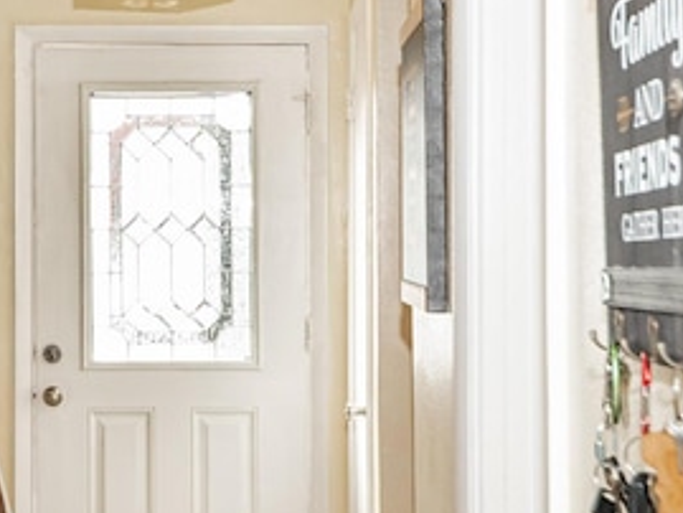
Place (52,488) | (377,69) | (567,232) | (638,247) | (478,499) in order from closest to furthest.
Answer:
(638,247) → (567,232) → (478,499) → (377,69) → (52,488)

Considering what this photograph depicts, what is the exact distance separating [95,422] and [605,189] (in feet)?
12.1

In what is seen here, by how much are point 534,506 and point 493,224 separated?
418 millimetres

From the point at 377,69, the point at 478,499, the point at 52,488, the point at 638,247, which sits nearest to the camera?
the point at 638,247

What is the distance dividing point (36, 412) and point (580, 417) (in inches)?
140

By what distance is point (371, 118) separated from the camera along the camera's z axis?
13.0 feet

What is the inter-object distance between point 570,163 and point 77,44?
11.6 ft

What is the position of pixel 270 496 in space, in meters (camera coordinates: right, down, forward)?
(-0.24, 0.80, 4.75)

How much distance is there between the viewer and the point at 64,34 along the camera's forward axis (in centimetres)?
464

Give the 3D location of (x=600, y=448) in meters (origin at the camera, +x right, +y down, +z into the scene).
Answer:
(0.22, 0.16, 1.25)

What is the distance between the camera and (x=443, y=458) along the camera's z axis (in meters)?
2.49

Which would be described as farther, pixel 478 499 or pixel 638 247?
pixel 478 499

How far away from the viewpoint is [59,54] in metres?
4.67

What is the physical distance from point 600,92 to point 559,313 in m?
0.25

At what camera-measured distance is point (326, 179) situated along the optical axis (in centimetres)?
476

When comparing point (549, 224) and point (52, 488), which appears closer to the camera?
point (549, 224)

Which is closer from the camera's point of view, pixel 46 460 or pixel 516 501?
pixel 516 501

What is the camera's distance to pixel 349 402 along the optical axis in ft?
15.3

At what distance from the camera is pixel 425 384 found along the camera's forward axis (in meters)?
2.78

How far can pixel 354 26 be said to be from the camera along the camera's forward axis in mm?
4493

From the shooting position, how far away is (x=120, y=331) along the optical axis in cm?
469

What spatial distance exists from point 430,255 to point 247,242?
7.71ft

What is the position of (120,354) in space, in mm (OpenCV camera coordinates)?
(-734, 326, 4691)
